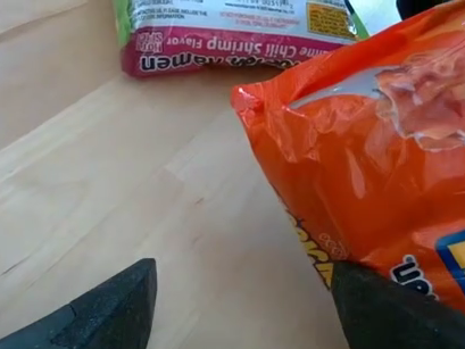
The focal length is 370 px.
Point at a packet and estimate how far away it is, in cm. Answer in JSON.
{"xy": [180, 34], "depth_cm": 16.2}
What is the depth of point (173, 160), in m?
0.158
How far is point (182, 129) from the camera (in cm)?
16.9
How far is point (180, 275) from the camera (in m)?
0.131
